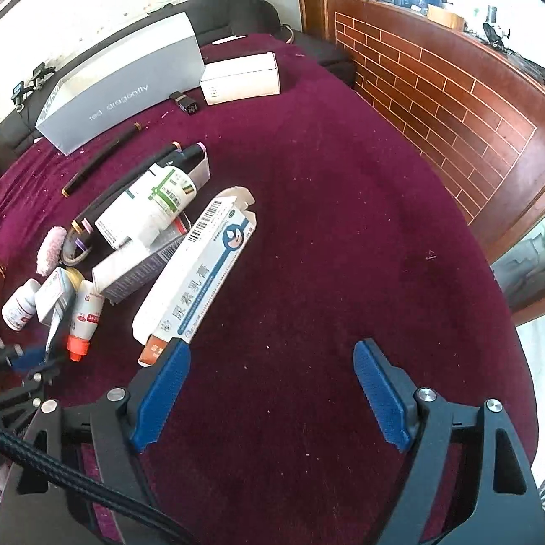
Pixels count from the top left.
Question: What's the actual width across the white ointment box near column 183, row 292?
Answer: 4.1 cm

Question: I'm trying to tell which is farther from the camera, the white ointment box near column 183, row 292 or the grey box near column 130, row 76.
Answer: the grey box

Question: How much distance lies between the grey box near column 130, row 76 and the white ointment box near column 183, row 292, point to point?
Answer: 33.9 cm

